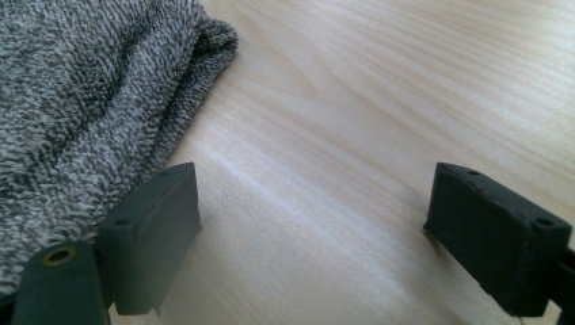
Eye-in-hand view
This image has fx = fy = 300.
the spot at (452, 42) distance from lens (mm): 145
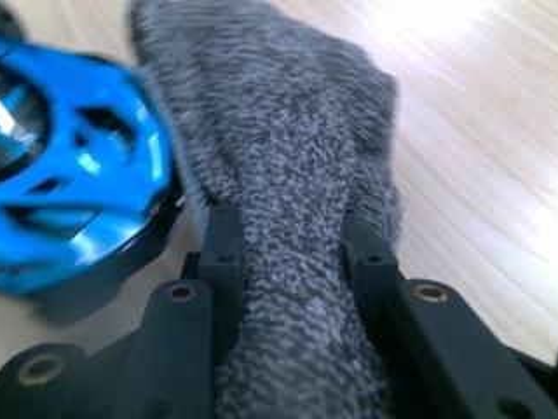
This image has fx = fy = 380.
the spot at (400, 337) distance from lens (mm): 64
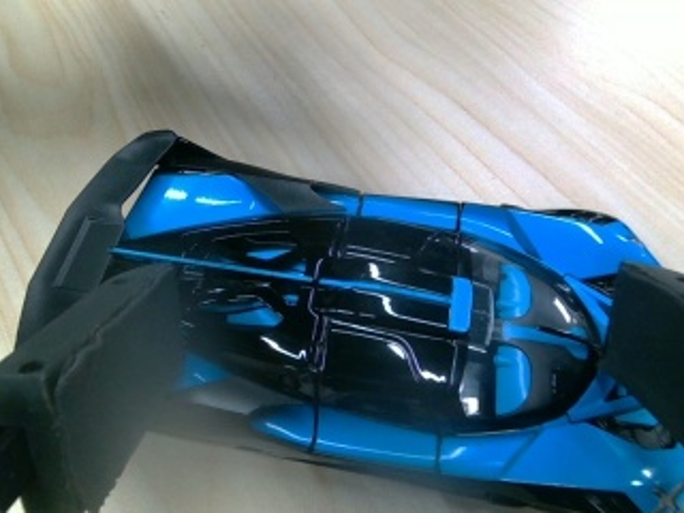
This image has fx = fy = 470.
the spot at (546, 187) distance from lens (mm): 144
